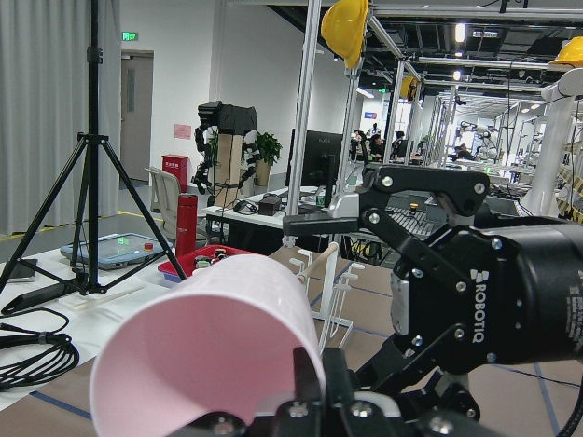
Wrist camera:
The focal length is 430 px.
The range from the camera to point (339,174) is 202 centimeters.
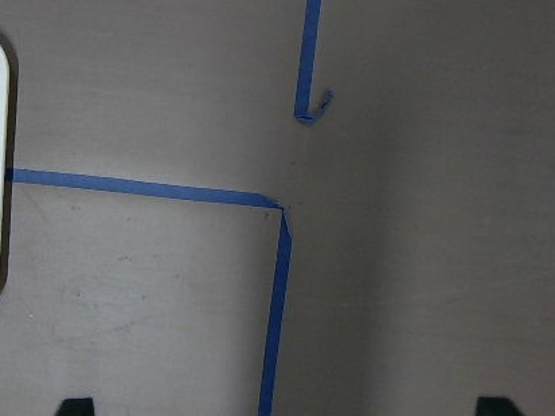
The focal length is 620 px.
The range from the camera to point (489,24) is 45 centimeters.
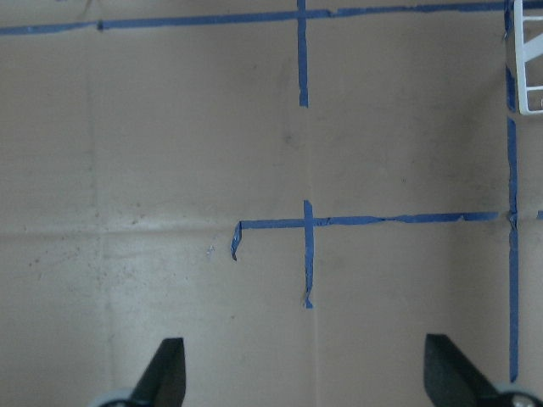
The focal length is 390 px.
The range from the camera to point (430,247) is 46 centimeters.
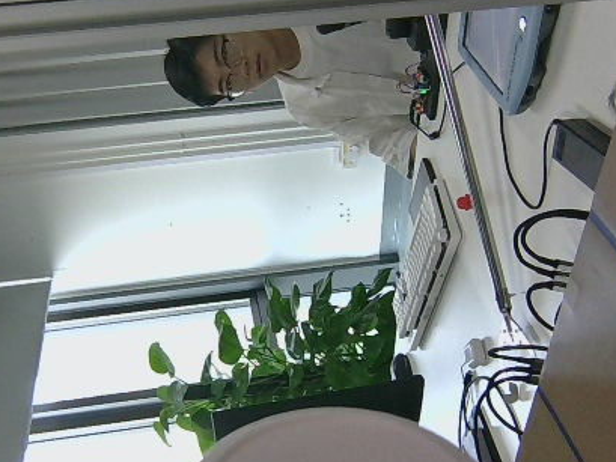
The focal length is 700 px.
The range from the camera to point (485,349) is 115 centimeters.
